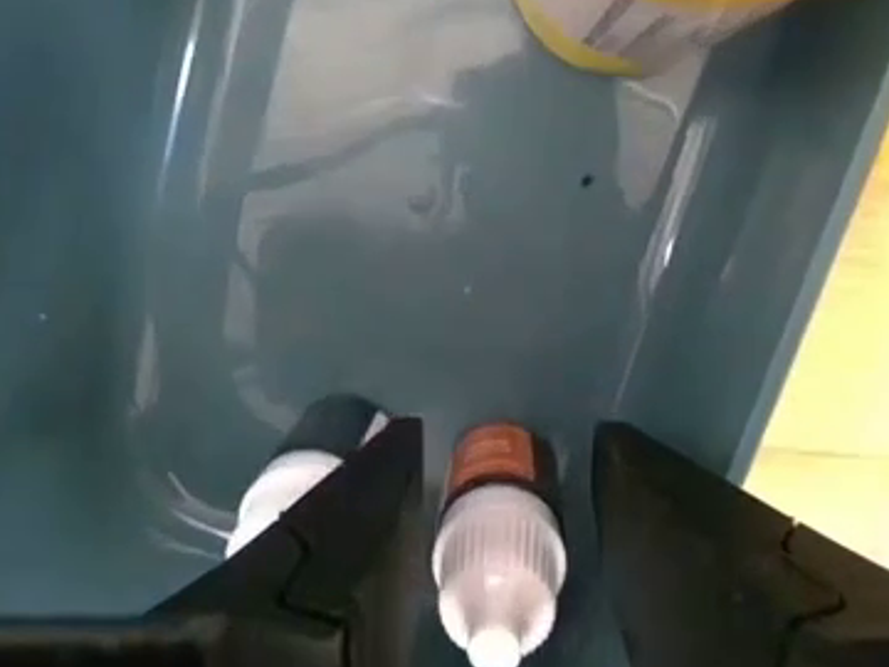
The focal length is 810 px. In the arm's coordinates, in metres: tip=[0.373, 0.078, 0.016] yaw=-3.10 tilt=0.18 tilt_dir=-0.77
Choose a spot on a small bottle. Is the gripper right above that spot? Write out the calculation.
Small bottle: pixel (497, 547)
Going straight down, the gripper lands at: (519, 458)
Error right in the image ~ -0.001 m
Error up in the image ~ -0.004 m
Image right, in the arm's axes = (cos(yaw), sin(yaw)) = (cos(-3.10), sin(-3.10)) = (-0.999, -0.042)
Image up, in the arm's axes = (-sin(yaw), cos(yaw)) = (0.042, -0.999)
Move = error right * image right + error up * image up = -0.001 * (-0.999, -0.042) + (-0.004) * (0.042, -0.999) = (0.001, 0.004) m
Target = tip + move = (0.373, 0.078) + (0.001, 0.004) = (0.374, 0.082) m
Distance to move = sqrt(0.001**2 + 0.004**2) = 0.004 m
Lined up (within 0.02 m)? 0.004 < 0.02, so yes
